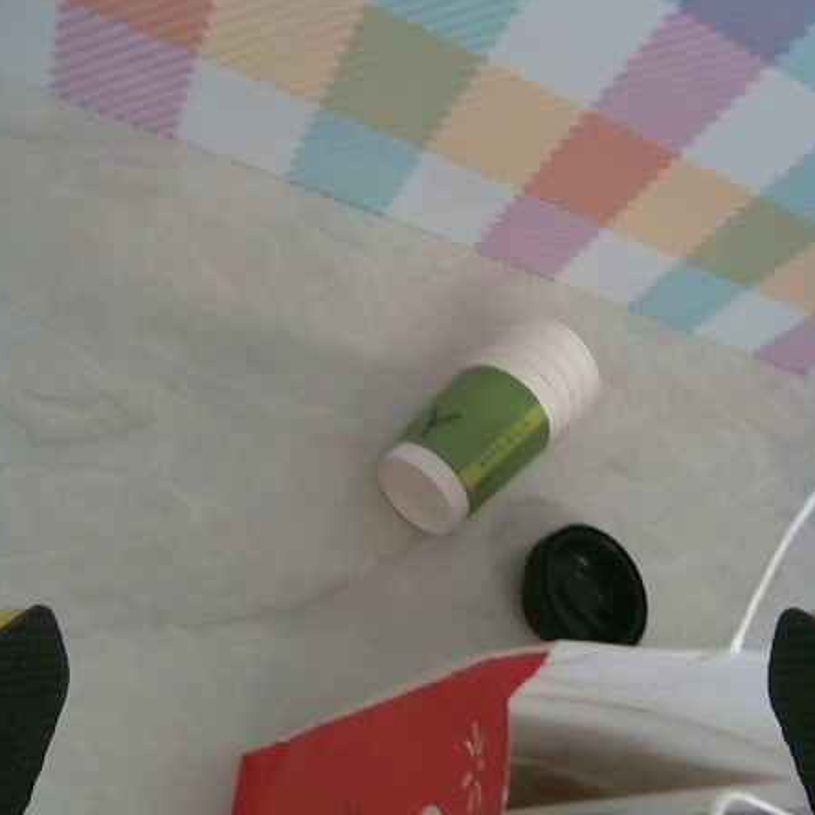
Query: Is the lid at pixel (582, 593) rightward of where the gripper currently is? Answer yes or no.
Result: Yes
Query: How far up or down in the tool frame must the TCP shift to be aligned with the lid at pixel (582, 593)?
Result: Down 27.7 centimeters
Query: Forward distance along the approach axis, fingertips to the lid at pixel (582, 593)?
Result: Around 30.9 centimeters
